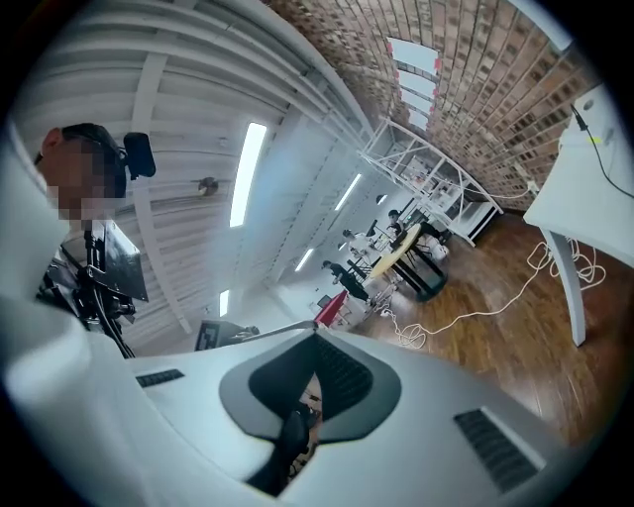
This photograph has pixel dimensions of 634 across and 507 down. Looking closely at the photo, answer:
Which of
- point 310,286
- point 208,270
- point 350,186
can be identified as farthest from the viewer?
point 310,286

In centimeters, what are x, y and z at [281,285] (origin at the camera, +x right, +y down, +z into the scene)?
(-118.3, 120.4, 503.0)

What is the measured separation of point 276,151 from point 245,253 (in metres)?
2.333

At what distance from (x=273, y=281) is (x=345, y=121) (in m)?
4.840

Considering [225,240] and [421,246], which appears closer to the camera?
[225,240]

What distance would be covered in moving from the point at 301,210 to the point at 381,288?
2.793 metres

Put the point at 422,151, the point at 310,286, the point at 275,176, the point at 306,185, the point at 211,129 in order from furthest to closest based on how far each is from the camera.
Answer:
the point at 310,286 > the point at 306,185 > the point at 275,176 > the point at 422,151 > the point at 211,129

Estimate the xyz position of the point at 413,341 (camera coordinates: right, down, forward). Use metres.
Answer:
(0.997, 0.922, 1.228)

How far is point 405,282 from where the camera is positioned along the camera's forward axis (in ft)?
8.298

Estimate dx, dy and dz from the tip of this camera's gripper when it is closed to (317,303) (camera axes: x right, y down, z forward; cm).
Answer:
(5.7, 165.3, 458.0)

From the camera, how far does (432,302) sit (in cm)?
143.6

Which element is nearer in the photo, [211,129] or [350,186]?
[211,129]

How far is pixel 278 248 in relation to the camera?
4371 mm

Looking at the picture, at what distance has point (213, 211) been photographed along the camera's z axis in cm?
194.6

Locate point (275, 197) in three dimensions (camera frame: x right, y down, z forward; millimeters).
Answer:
(-791, -1058, 2801)

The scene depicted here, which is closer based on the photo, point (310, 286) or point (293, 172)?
point (293, 172)

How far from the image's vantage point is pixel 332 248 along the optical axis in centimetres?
505.8

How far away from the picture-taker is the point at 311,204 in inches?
153.46

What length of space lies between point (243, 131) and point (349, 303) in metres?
3.969

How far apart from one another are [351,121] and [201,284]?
453.3 centimetres

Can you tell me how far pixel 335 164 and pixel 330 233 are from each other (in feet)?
7.607

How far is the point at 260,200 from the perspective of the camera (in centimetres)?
254.9

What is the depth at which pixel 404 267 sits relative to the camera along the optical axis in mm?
1661

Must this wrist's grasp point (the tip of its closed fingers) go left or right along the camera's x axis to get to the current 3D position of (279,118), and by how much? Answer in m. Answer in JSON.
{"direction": "left", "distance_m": 0.485}

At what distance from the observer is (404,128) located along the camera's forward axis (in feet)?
4.486

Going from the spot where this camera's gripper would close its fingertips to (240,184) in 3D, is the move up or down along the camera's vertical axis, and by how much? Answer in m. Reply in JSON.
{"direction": "up", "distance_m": 0.732}

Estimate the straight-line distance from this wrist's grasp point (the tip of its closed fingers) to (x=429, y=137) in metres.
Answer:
2.141
